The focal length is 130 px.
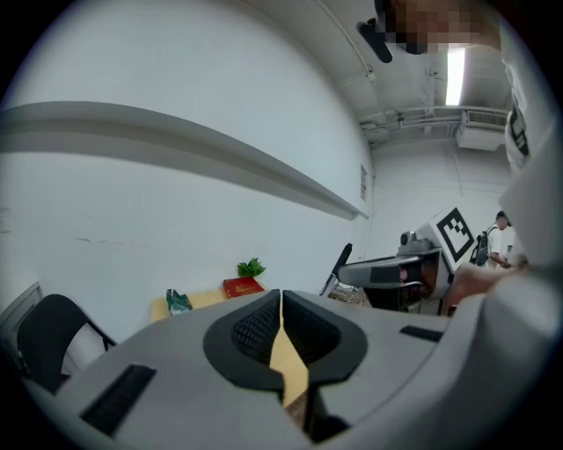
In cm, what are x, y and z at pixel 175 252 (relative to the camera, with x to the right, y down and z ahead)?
(-49.7, 13.0, 52.3)

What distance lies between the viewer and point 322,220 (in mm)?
1378

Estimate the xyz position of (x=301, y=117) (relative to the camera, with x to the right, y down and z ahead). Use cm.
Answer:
(14.5, -77.7, 79.4)

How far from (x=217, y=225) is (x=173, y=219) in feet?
0.717

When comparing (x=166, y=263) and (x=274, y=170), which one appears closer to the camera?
(x=166, y=263)

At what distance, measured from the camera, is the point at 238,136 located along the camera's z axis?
51.5 cm

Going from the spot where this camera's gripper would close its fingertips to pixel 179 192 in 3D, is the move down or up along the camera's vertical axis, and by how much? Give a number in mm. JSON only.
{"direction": "up", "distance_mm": 206}

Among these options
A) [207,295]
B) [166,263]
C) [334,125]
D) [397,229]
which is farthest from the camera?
[397,229]

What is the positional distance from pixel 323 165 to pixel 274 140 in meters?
0.525

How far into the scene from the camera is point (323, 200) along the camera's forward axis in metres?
1.355

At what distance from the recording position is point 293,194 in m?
1.031

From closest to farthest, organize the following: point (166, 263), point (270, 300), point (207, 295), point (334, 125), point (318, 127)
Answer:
point (270, 300)
point (166, 263)
point (207, 295)
point (318, 127)
point (334, 125)

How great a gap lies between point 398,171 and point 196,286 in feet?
11.117

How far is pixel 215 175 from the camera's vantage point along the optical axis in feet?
2.036

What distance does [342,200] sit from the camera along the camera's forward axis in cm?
141.8

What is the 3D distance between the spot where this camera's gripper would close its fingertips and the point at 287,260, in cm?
97.2

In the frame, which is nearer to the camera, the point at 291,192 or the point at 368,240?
the point at 291,192

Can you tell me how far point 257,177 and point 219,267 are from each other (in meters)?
0.582

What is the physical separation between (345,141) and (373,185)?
60.14 inches

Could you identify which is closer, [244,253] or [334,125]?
[244,253]

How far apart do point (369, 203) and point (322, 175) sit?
5.812 ft

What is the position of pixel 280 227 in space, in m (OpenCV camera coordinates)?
(-0.007, 0.015, 0.967)

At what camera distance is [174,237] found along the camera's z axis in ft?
1.698

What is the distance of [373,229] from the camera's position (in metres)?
2.272

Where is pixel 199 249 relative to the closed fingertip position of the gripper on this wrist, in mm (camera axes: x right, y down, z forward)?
(-420, 68, 492)

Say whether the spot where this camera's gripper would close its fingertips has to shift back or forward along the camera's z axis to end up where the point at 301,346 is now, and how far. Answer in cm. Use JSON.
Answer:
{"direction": "back", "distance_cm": 3.7}

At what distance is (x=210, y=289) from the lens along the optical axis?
648 millimetres
